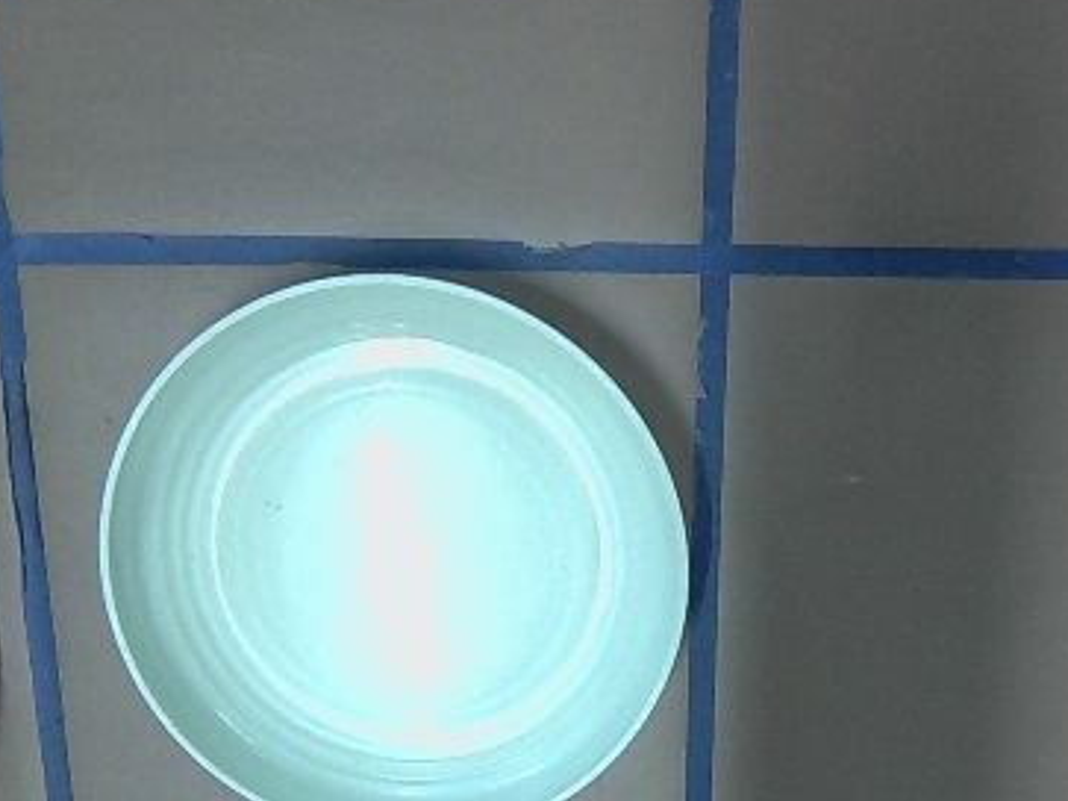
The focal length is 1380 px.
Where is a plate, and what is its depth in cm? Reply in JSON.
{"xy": [392, 522], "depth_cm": 47.3}
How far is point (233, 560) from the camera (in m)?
0.477
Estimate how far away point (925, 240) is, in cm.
45.0
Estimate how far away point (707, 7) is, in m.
0.431
